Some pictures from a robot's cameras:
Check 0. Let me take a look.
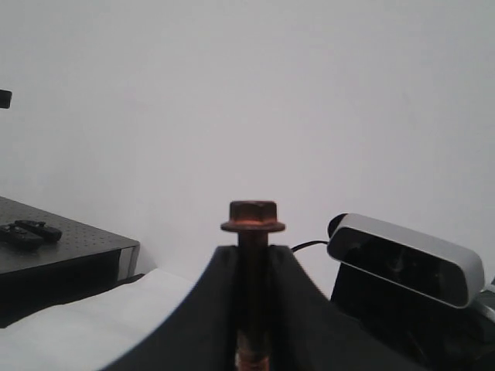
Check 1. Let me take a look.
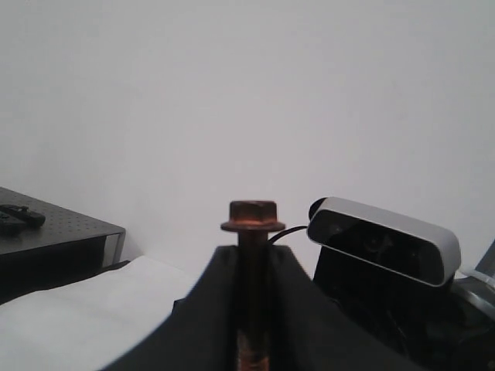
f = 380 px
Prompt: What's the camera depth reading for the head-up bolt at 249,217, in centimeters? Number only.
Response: 11.1

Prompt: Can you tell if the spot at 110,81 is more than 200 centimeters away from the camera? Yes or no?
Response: no

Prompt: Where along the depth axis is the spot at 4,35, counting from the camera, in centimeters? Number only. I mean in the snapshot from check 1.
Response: 91.4

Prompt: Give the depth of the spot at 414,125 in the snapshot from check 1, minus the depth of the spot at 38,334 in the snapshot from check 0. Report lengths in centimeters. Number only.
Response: 16.9

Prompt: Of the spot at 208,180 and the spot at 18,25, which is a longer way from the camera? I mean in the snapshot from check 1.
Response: spot at 18,25

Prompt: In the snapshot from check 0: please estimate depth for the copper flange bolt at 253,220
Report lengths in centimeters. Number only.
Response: 11.3

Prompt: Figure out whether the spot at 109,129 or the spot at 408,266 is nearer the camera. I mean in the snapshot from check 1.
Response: spot at 408,266

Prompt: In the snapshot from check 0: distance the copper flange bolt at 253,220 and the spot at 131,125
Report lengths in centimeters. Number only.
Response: 79.9

